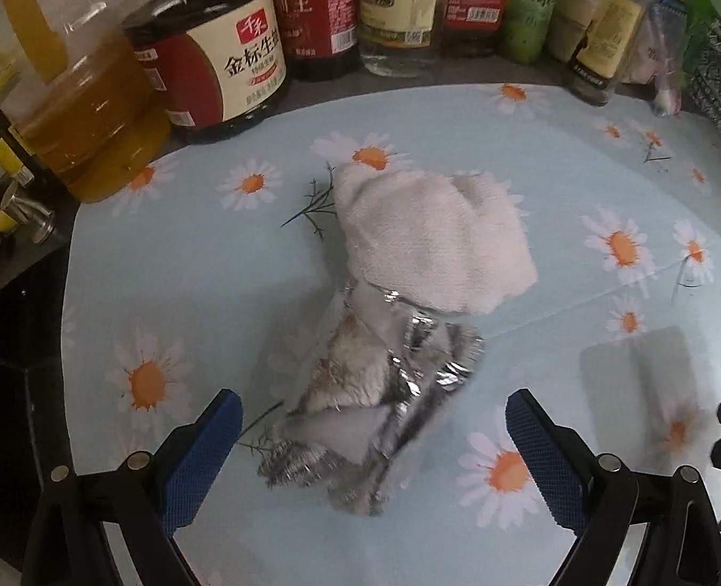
- The daisy-print tablecloth at column 560, row 170 — depth, in cm? Number only.
= 18.9
- Tell me the distance between the camera and the spot at pixel column 436, row 102. Report lengths in cm. Number only.
= 21.1
- Is a crumpled foil wrapper in the frame? (Y/N)
= Y.
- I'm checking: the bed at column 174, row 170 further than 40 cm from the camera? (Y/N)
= No bed visible.
